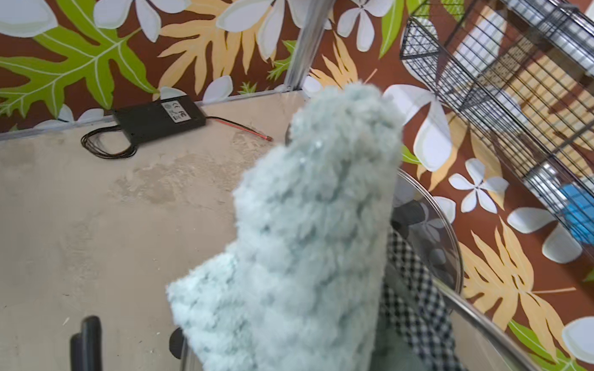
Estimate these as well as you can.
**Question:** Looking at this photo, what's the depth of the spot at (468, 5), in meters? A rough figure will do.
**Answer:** approximately 0.45 m

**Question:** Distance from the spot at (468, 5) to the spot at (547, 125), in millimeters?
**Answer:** approximately 208 mm

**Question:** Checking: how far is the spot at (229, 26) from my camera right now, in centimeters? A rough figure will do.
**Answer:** approximately 59 cm

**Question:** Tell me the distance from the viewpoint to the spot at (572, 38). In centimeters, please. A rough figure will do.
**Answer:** approximately 34 cm

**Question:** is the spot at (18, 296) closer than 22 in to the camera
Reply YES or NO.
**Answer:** YES

